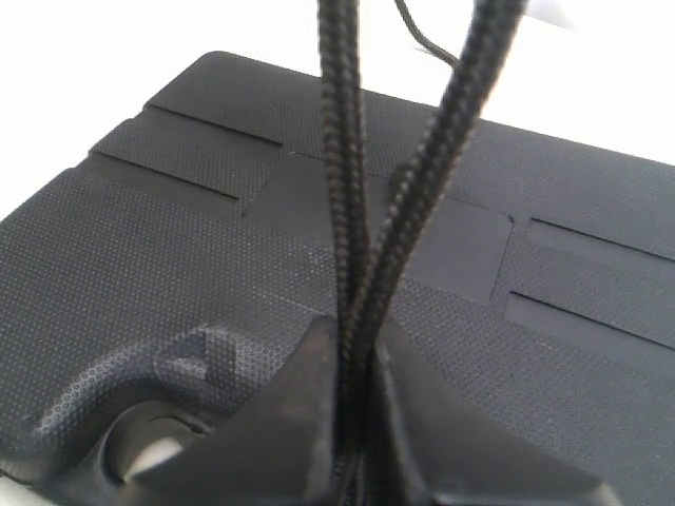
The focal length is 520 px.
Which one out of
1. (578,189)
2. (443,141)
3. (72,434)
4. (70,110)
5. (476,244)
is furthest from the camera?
(70,110)

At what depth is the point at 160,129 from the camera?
0.230 metres

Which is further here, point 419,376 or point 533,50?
point 533,50

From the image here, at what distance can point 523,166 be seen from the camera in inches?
8.57

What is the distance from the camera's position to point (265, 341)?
162mm

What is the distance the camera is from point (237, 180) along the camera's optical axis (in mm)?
209

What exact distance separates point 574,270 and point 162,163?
0.535 feet

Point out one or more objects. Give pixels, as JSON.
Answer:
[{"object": "black cord", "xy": [340, 158]}]

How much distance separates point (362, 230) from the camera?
0.095m

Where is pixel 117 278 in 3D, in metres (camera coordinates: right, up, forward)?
(-0.074, -0.016, 0.176)

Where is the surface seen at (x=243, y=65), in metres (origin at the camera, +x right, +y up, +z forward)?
(-0.048, 0.084, 0.264)

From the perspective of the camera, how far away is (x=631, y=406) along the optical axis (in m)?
0.152

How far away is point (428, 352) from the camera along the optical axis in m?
0.161

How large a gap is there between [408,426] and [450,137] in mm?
41

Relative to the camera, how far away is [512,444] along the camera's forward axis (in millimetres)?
66

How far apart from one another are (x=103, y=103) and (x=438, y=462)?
0.343m

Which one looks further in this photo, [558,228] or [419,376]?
[558,228]

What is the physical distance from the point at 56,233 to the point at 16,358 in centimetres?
4.9
